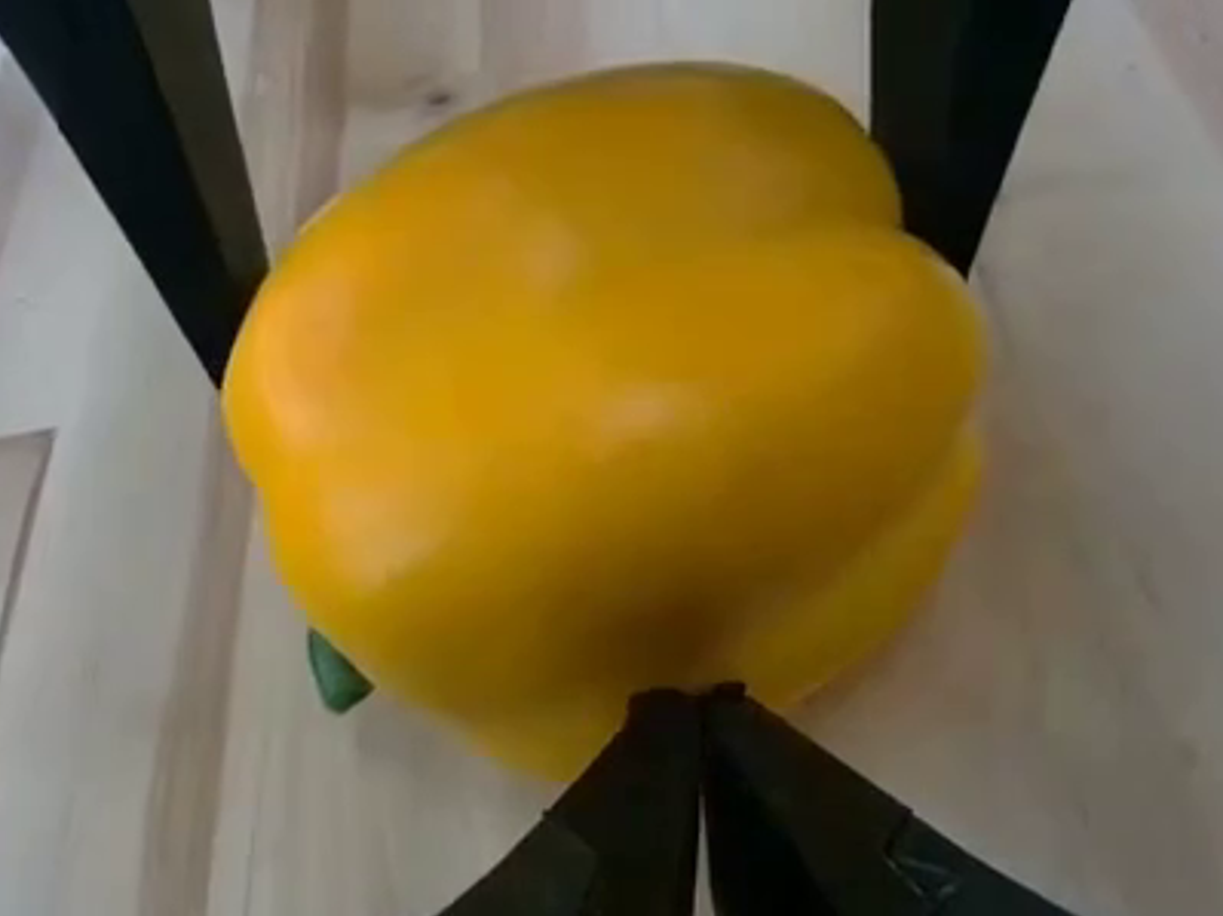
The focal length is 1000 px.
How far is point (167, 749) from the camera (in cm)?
15.3
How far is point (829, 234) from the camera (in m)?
0.095
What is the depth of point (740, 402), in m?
0.087
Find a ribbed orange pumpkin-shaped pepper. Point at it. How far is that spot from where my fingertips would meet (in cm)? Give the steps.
Where the fingertips would meet: pixel (701, 732), depth ≈ 11.0 cm
Ribbed orange pumpkin-shaped pepper: pixel (605, 375), depth ≈ 8.6 cm
Forward = object depth - fingertip depth = 8.6 - 11.0 = -2.4 cm
Right of the fingertips ≈ -1.0 cm
Down from the fingertips ≈ -3.5 cm
Total distance = sqrt(forward^2 + right^2 + down^2) = sqrt((-2.4)^2 + (-1.0)^2 + (-3.5)^2) = 4.4 cm
